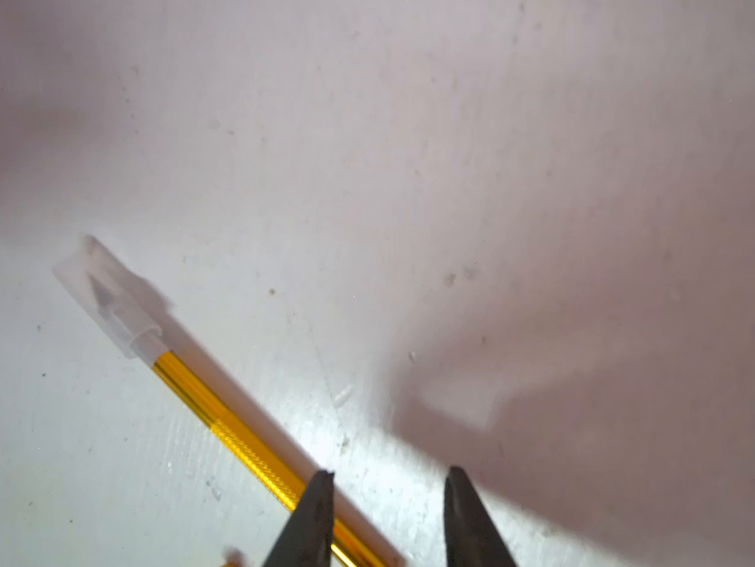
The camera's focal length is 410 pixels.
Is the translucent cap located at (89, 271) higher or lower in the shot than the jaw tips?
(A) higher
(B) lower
A
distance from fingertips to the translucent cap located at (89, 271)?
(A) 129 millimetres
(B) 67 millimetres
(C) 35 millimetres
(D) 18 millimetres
A
